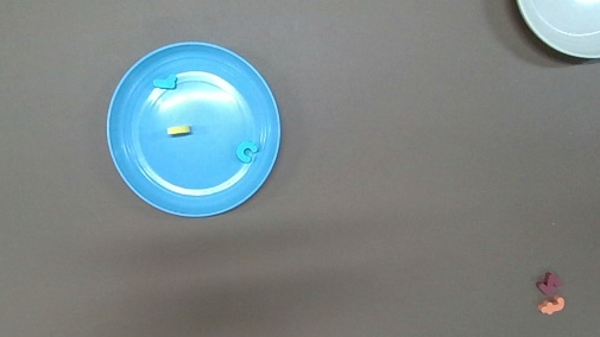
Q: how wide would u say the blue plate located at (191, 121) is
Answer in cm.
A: approximately 19.6 centimetres
